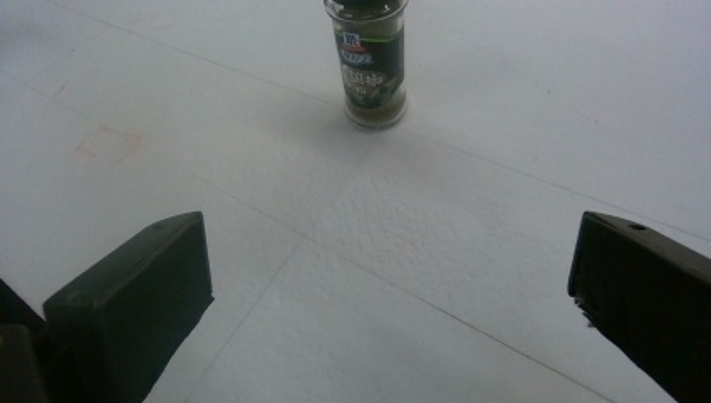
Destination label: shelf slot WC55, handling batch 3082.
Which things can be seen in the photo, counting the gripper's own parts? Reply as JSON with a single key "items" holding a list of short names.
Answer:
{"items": ["spice jar", "white surface", "left gripper finger", "right gripper finger"]}
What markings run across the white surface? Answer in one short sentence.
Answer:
Thin, straight dark lines cross the surface, with a few faint orange marks.
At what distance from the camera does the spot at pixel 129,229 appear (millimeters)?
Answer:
218
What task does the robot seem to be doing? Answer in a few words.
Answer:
Reaching to grasp an object
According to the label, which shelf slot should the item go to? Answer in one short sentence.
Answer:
The item should go to shelf slot WC55.
